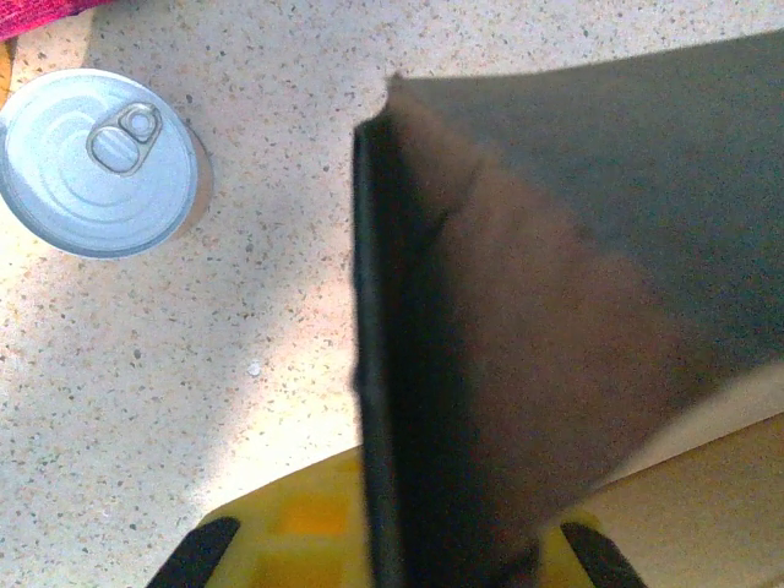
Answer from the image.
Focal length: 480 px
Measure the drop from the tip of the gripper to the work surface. about 19.9 cm
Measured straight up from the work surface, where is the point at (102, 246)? about 6.0 cm
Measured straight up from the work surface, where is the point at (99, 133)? about 6.1 cm
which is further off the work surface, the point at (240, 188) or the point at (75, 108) the point at (75, 108)
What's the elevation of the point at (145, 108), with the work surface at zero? about 6.1 cm
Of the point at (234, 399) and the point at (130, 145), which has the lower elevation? the point at (234, 399)
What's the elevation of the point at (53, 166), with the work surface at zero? about 6.1 cm
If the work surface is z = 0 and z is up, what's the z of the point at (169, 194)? about 6.0 cm
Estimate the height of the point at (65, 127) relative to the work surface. about 6.1 cm
